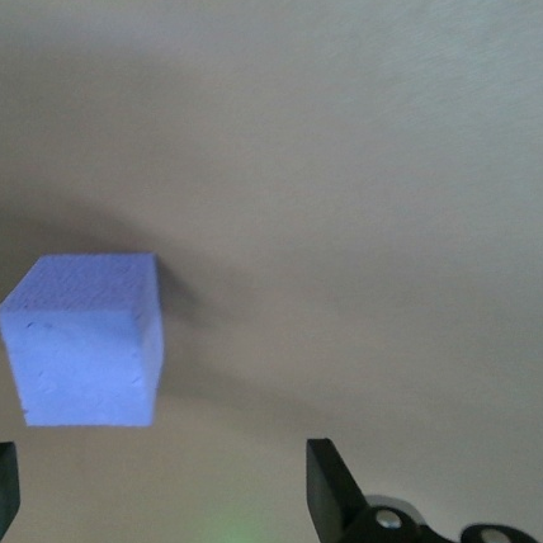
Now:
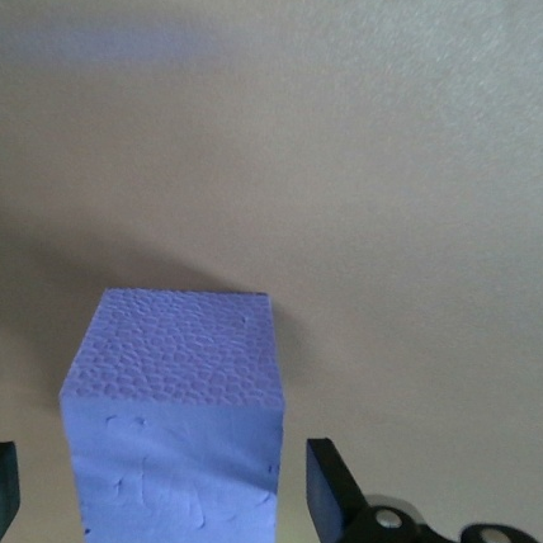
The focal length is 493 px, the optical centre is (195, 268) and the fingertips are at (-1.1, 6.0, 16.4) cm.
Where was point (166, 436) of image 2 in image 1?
[66, 336]
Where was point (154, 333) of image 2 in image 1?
[66, 277]
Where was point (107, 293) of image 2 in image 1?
[41, 257]
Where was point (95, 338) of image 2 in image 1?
[26, 282]
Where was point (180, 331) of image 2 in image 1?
[83, 276]
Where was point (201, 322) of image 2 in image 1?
[99, 270]
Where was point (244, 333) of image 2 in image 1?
[126, 273]
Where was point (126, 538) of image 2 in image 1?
[51, 416]
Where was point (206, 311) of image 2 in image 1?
[105, 264]
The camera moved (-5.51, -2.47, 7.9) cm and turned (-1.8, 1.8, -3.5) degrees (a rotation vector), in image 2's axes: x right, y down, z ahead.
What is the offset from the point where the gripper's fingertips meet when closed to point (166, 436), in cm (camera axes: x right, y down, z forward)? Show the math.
Match in image 1: (66, 336)
Lens distortion: small
Corrected for the turn = (66, 336) rotated by (1.8, -1.8, 3.5) degrees = (46, 312)
Parallax in y = 312 - 436 = -124 px
Pixels from centre = 312 - 268 = 44 px
Depth = (focal length × move down - pixels from centre × move ahead) / parallax = (493 × (-2.47) - 44 × 7.9) / (-124) = (-1217.71 - 347.6) / (-124) = -1565.31 / (-124) = 12.6 cm
Right of the camera = (x - centre x) × depth / focal length = (166 - 195) × 12.6 / 493 = -0.7 cm
Down from the camera = (y - centre y) × depth / focal length = (436 - 268) × 12.6 / 493 = 4.3 cm
From the fingertips = (right, down, depth) - fingertips = (-0.7, 4.3, 12.6) - (-1.1, 6.0, 16.4) = (0.4, -1.7, -3.8) cm
Is that point where the fingertips would close? no
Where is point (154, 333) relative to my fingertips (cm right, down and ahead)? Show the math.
Match in image 1: (66, 277)
Lens distortion: small
Corrected for the turn = (66, 277) rotated by (1.8, -1.8, 3.5) degrees = (49, 253)
Parallax in x = 49 - 154 = -105 px
Pixels from centre = 49 - 195 = -146 px
Depth = (focal length × move right - pixels from centre × move ahead) / parallax = (493 × (-5.51) - (-146) × 7.9) / (-105) = (-2716.43 - (-1153.4)) / (-105) = -1563.03 / (-105) = 14.9 cm
Right of the camera = (x - centre x) × depth / focal length = (154 - 195) × 14.9 / 493 = -1.2 cm
Down from the camera = (y - centre y) × depth / focal length = (333 - 268) × 14.9 / 493 = 2.0 cm
From the fingertips = (right, down, depth) - fingertips = (-1.2, 2.0, 14.9) - (-1.1, 6.0, 16.4) = (-0.1, -4.0, -1.5) cm
Is that point where the fingertips would close? no
